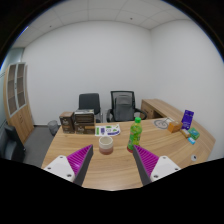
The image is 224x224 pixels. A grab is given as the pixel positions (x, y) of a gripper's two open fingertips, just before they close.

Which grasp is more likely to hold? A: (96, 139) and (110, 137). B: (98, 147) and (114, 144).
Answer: B

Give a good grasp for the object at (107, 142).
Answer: [[98, 144], [114, 143]]

